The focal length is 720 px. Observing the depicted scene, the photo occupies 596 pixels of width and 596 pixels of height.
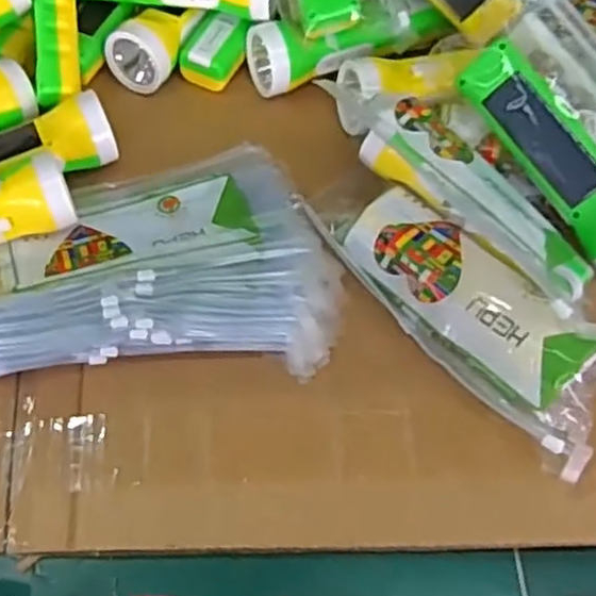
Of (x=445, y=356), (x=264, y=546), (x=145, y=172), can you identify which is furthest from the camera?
(x=145, y=172)

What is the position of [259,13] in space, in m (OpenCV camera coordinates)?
(-0.033, -0.214, 0.569)

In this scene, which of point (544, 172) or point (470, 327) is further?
point (544, 172)

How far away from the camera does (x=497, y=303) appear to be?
1.519ft

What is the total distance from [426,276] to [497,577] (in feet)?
0.618

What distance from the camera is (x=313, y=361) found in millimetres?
477

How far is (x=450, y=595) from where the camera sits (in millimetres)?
435

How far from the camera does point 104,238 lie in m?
0.509

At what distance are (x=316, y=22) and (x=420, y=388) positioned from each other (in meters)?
0.274

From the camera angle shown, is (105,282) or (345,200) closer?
(105,282)

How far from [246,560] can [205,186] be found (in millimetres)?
266

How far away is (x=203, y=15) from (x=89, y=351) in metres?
0.309

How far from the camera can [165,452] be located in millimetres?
446

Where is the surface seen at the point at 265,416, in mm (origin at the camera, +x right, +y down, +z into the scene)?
(-22, 77, 463)

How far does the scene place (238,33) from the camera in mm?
590

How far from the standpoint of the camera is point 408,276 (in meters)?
0.492

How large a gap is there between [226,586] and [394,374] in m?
0.172

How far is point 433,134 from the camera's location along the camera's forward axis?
502mm

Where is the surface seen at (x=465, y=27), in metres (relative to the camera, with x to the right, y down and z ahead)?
(0.119, -0.199, 0.584)

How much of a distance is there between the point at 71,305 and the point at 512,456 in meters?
0.290

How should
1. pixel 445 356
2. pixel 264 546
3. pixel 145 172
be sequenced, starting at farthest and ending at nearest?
pixel 145 172 → pixel 445 356 → pixel 264 546

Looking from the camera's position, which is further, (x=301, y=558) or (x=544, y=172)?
(x=544, y=172)

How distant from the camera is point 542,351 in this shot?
0.449m
